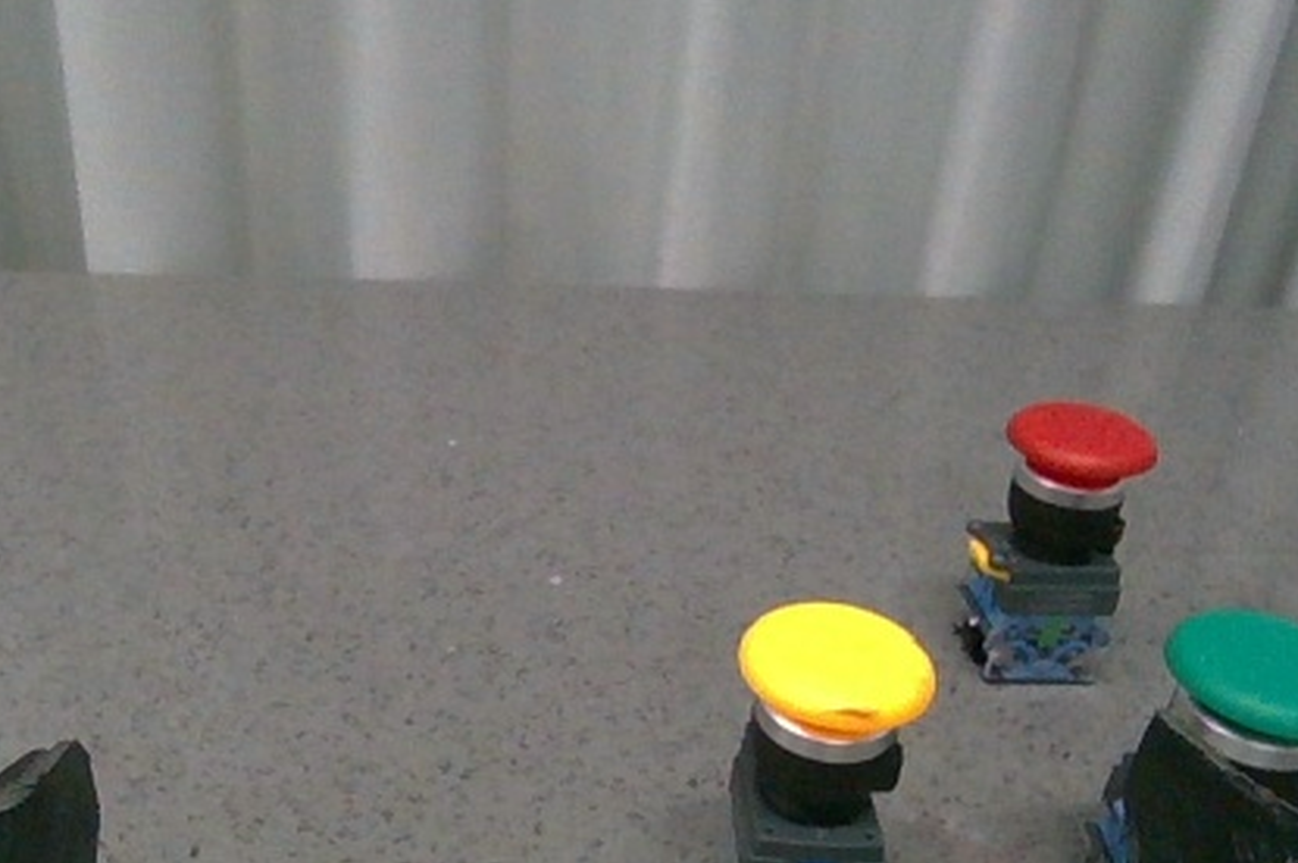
**Seen from the camera, does reaching the green button at pixel (1271, 676) from its left put the hand between the yellow button at pixel (839, 670) and the green button at pixel (1271, 676)?**
yes

**In Hebrew reading order, which of the yellow button at pixel (839, 670) or the green button at pixel (1271, 676) would be read last?**
the yellow button

